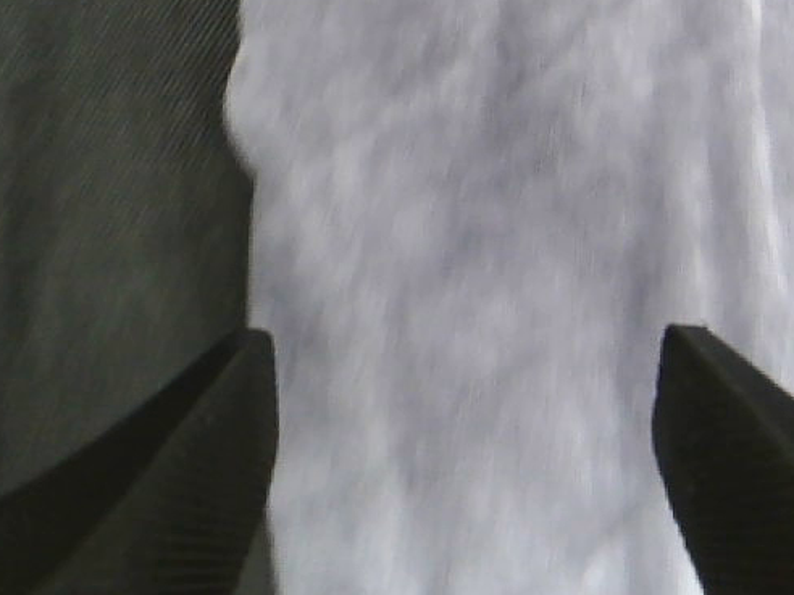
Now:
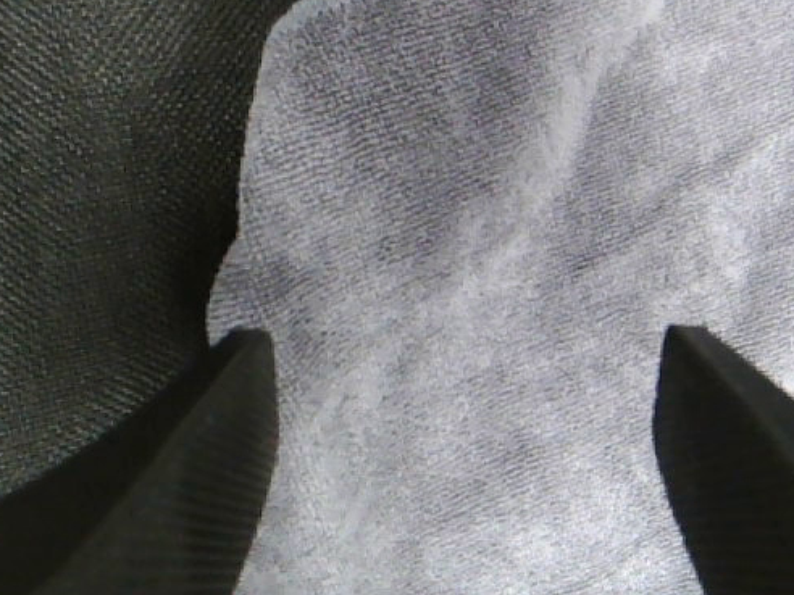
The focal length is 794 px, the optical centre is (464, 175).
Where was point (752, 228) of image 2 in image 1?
[646, 51]
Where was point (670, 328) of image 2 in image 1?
on the gripper
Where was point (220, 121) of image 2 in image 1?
out of view
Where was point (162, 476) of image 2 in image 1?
on the gripper
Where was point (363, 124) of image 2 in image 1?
out of view
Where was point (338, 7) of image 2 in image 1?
out of view
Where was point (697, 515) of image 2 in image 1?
on the gripper
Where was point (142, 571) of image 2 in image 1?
on the gripper
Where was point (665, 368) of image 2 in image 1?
on the gripper
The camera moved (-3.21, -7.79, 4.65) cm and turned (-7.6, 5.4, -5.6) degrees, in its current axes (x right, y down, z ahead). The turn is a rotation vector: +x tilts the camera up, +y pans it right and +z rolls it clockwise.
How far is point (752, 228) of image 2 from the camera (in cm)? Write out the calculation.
Match in image 1: (646, 51)
Lens distortion: small
With the camera's turn undone = (646, 51) rotated by (7.6, -5.4, 5.6) degrees = (589, -41)
Parallax in y = -41 - 228 = -269 px
Pixels from centre = -41 - 175 = -216 px
Depth = (focal length · move down - pixels from centre · move ahead) / parallax = (794 · (-7.79) - (-216) · 4.65) / (-269) = (-6185.26 - (-1004.4)) / (-269) = -5180.86 / (-269) = 19.3 cm
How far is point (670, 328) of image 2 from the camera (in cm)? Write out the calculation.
Match in image 1: it moves with the camera, so can't triangulate
Depth ≈ 11.6 cm
